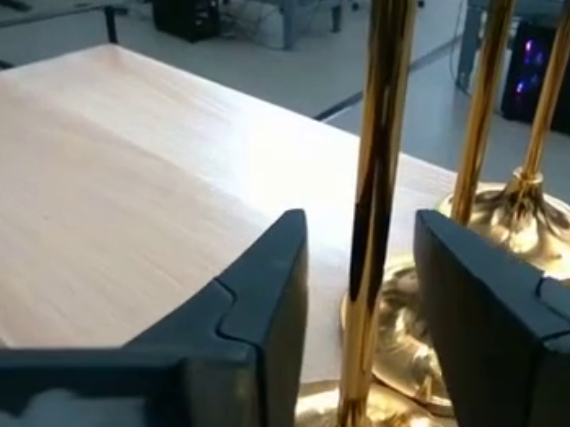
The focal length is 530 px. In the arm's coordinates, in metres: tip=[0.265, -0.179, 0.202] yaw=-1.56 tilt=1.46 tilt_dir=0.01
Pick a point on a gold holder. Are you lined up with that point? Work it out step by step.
Gold holder: at (391, 418)
Where the gripper would land if it went straight down: (363, 413)
Offset right in the picture ≈ 0.007 m
Offset up in the picture ≈ -0.001 m
Picture right, in the arm's axes = (cos(yaw), sin(yaw)) = (cos(-1.56), sin(-1.56)) = (0.011, -1.000)
Picture up, in the arm's axes = (-sin(yaw), cos(yaw)) = (1.000, 0.011)
Move = offset right × picture right + offset up × picture up = 0.007 × (0.011, -1.000) + (-0.001) × (1.000, 0.011) = (-0.001, -0.007) m
Goal = tip + move = (0.265, -0.179) + (-0.001, -0.007) = (0.264, -0.186) m
Length of the move = √((-0.001)² + (-0.007)²) = 0.007 m
Lined up (within 0.02 m)? 0.007 < 0.02, so yes
